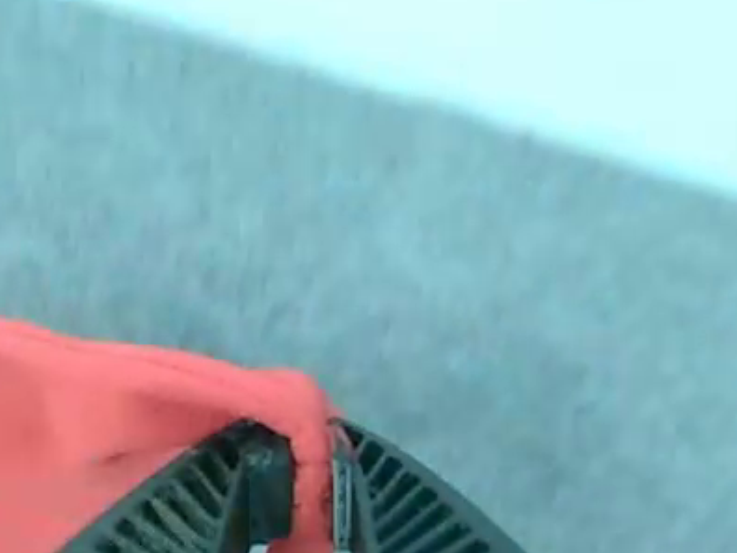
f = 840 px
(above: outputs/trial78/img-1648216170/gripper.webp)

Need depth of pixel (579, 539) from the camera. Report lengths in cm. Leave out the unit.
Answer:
41.5
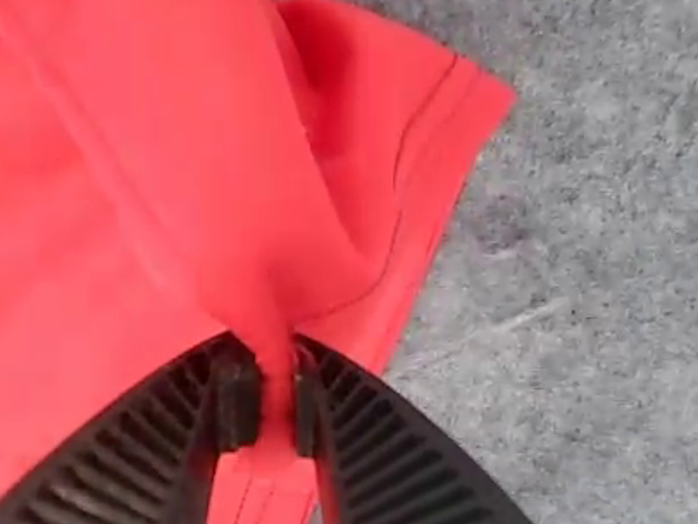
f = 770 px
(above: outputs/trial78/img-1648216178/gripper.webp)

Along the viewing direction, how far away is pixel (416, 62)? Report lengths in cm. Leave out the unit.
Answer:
17.1
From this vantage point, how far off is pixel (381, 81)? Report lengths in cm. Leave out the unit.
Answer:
16.8
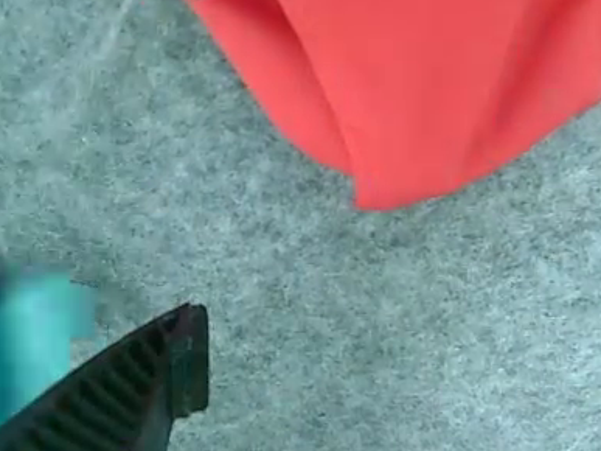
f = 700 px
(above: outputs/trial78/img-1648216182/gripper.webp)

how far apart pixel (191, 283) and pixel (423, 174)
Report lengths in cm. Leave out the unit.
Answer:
8.6
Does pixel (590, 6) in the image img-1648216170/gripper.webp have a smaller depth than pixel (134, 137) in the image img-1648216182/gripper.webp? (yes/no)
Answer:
No
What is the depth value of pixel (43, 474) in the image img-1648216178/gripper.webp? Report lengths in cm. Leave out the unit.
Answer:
9.3
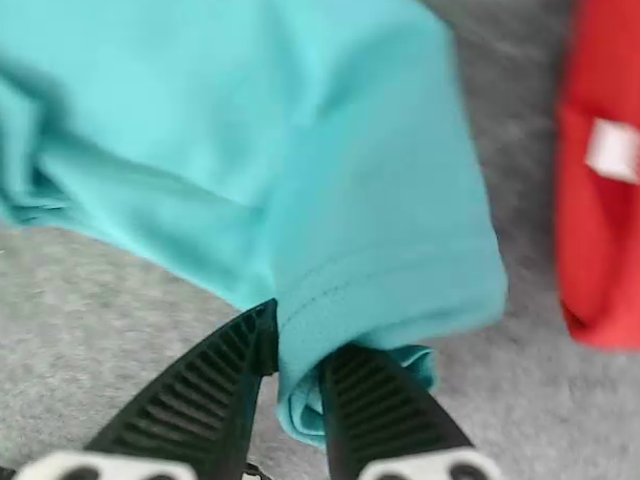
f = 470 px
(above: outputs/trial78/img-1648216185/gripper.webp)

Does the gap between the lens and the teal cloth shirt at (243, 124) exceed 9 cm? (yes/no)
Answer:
Yes
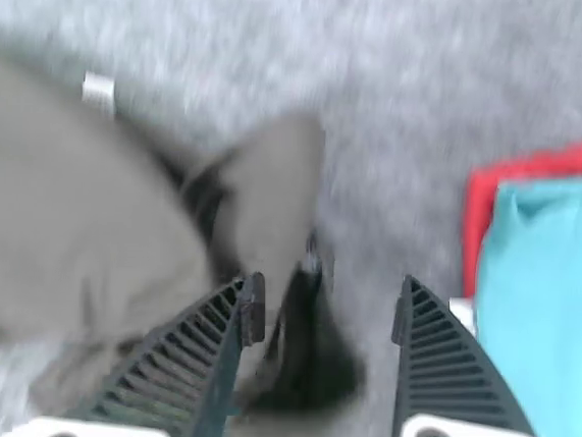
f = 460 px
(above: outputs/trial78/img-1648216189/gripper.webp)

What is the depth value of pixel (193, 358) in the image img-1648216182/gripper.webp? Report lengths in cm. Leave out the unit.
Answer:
12.2
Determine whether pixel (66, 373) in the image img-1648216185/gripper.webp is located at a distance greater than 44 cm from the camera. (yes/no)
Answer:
No
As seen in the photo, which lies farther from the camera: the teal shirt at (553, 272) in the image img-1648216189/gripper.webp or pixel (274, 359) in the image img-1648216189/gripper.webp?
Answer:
pixel (274, 359) in the image img-1648216189/gripper.webp
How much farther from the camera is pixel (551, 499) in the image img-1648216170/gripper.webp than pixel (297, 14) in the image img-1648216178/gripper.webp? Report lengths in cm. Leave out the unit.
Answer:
25.1
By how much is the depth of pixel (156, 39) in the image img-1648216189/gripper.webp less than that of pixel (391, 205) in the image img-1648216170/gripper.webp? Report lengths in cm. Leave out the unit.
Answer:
26.5
